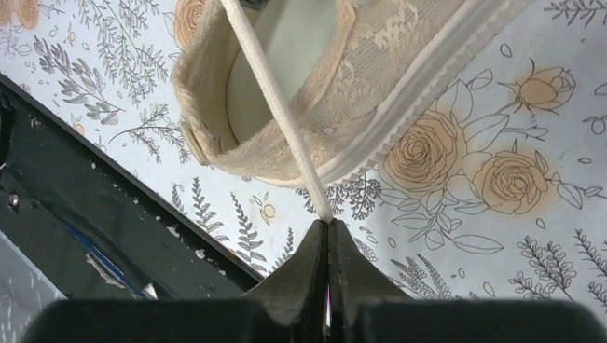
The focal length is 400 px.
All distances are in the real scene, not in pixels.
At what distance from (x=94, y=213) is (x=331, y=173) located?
0.753ft

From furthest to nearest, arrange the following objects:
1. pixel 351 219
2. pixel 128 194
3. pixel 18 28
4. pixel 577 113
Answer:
pixel 18 28 > pixel 128 194 > pixel 351 219 > pixel 577 113

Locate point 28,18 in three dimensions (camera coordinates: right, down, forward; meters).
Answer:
(-0.210, -0.117, 0.323)

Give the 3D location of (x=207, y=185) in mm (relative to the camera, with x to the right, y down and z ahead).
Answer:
(-58, 9, 250)

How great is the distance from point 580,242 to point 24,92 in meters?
0.409

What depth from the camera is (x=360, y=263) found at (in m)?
0.099

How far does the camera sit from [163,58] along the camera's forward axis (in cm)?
25.6

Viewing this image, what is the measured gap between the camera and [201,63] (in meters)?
0.136

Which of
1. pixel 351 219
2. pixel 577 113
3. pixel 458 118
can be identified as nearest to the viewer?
pixel 577 113

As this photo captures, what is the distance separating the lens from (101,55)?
0.936 feet

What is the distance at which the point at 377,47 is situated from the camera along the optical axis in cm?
12.3

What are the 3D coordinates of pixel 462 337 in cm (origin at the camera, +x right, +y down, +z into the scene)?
(1.2, 1.3, 3.0)

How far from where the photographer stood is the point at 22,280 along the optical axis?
373mm

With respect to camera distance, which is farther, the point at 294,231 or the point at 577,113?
the point at 294,231

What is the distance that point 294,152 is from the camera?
0.411 feet

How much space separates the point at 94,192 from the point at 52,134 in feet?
0.207

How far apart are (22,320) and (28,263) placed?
0.203 feet

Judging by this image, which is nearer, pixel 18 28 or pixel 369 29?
pixel 369 29

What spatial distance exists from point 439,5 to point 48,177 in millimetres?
331

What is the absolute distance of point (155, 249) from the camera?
11.00 inches

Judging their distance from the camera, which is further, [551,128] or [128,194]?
[128,194]

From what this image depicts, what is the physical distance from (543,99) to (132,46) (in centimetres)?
24.0

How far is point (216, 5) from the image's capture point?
0.134 meters
